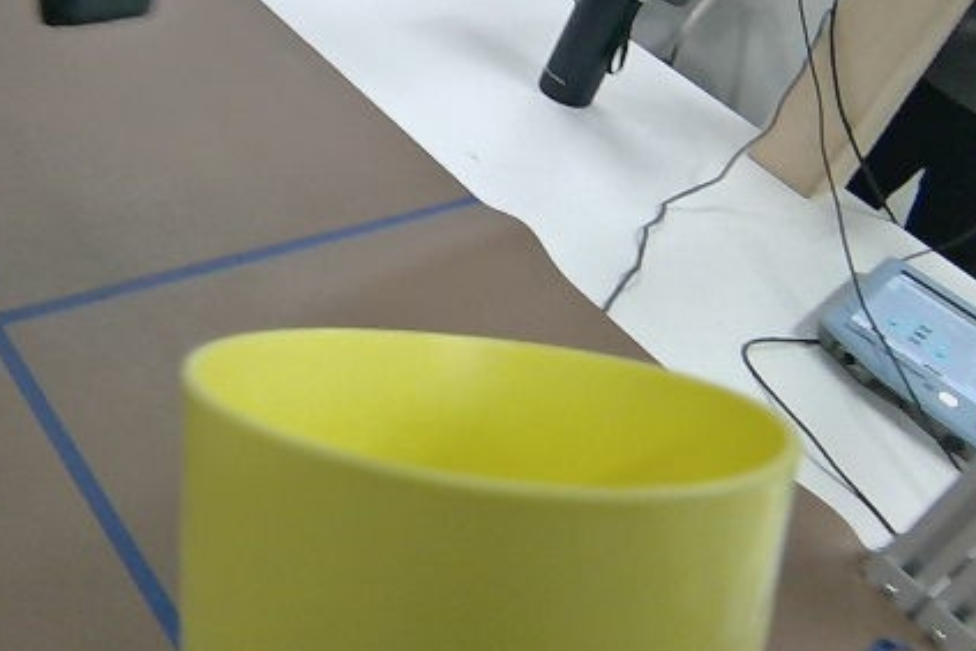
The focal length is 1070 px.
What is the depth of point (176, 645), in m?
0.47
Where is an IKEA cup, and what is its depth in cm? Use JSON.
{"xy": [458, 534], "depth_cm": 9.1}
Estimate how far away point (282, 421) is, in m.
0.14
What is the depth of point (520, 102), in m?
1.25
